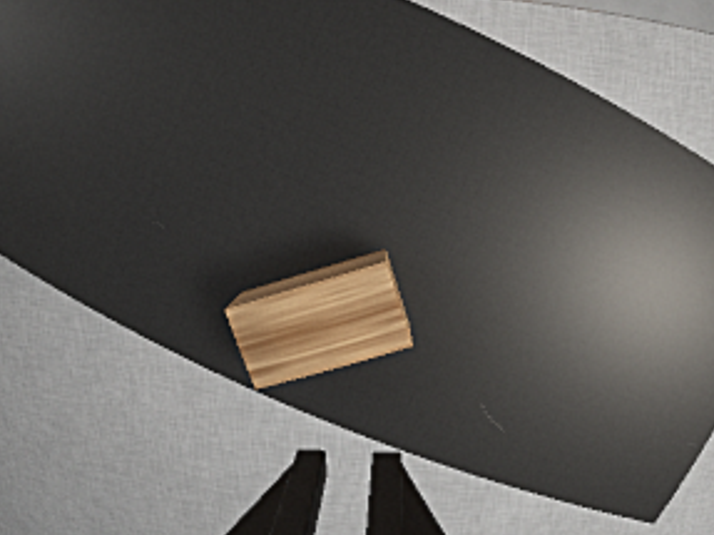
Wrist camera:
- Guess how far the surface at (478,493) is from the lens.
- 11.8 in
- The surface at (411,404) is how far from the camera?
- 11.3 in
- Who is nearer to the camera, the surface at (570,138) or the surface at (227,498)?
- The surface at (570,138)
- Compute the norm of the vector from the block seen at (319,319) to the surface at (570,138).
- 6.1 in
